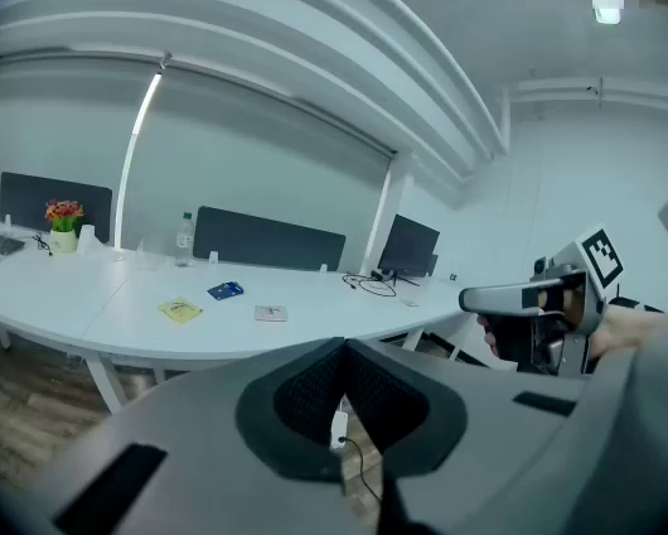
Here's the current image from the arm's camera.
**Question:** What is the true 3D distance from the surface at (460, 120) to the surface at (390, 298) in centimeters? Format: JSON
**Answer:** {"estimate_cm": 131.5}

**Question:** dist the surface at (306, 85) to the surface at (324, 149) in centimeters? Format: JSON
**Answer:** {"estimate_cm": 43.0}

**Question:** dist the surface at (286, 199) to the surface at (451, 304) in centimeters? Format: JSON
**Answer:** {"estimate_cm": 127.5}

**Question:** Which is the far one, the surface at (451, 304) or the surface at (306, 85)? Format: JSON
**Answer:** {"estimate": "surface at (451, 304)"}

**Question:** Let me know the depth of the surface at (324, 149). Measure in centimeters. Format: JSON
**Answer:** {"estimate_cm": 115.1}

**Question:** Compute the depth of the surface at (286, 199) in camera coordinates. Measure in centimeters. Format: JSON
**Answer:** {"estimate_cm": 115.4}

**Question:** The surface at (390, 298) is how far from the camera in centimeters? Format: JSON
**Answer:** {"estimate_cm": 100.6}

